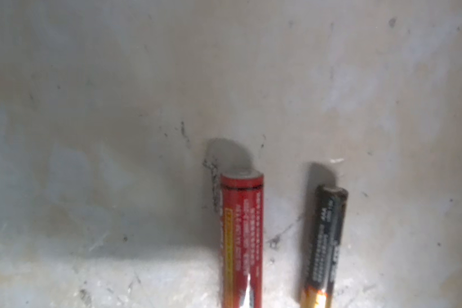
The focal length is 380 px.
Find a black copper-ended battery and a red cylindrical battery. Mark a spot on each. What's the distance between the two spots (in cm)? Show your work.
Black copper-ended battery: pixel (323, 255), depth ≈ 11.9 cm
Red cylindrical battery: pixel (242, 253), depth ≈ 11.3 cm
Offset in the image plane ≈ 2.6 cm
Depth offset = 11.9 - 11.3 = 0.6 cm
Distance = sqrt(offset in the image plane^2 + depth offset^2) = sqrt(2.6^2 + 0.6^2) = 2.7 cm
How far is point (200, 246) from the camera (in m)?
0.124
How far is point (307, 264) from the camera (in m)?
0.124
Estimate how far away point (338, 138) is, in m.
0.121
